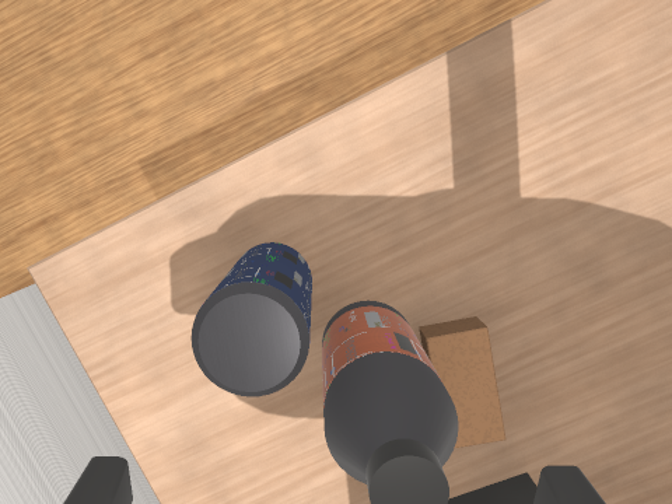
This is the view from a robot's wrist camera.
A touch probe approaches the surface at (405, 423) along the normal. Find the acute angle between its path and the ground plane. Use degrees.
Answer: 28
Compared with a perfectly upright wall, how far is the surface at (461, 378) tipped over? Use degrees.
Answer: 90
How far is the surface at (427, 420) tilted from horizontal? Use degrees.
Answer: 62
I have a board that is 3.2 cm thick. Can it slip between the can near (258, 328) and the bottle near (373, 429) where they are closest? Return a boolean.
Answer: false
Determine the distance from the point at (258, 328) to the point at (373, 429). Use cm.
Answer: 6.4
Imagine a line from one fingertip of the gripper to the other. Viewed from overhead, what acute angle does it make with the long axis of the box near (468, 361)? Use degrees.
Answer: 78
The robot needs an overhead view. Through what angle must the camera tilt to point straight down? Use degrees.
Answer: 9
